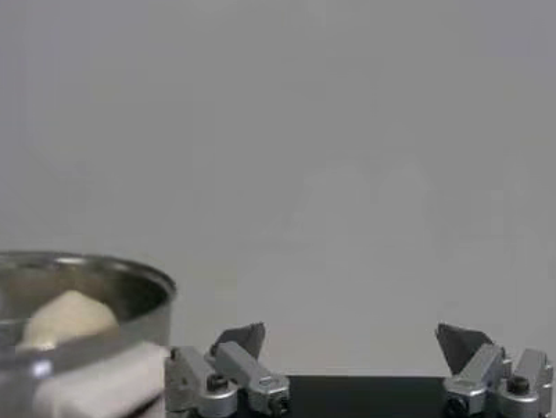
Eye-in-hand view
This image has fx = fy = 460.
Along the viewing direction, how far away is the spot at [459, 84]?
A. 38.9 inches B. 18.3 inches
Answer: B.
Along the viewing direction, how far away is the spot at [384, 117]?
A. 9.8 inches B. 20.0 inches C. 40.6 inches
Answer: B.
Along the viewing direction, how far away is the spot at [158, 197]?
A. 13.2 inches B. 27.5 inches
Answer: B.
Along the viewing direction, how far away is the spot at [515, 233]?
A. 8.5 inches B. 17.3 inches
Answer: B.
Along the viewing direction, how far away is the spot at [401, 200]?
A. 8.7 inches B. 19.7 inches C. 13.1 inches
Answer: B.
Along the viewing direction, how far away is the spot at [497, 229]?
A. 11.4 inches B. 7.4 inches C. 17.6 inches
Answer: C.
